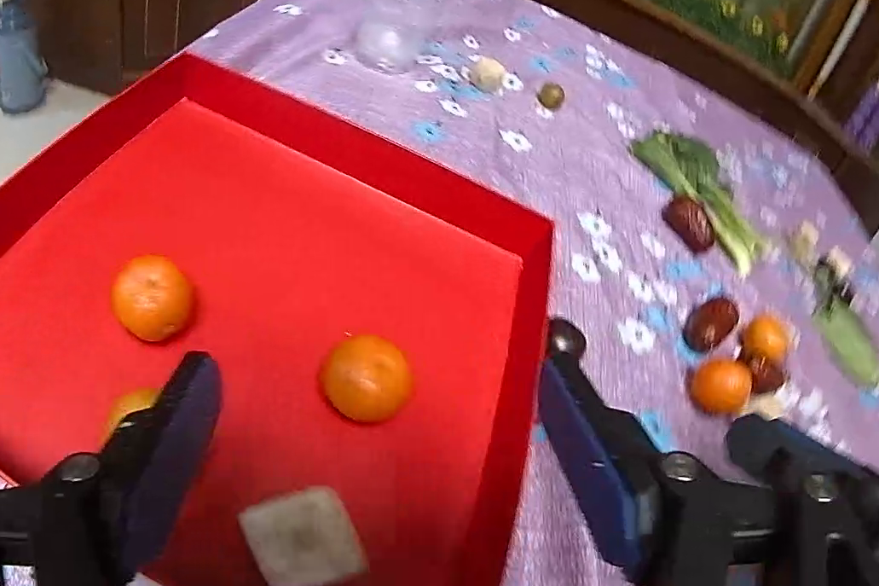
Viewing this photo on a small screen that starts at the top and scrolls down, which of the pale cut chunk or the orange near (365, 374) comes into view last?
=> The pale cut chunk.
Would the pale cut chunk get closer to the centre if the camera's view shifted left?
=> Yes.
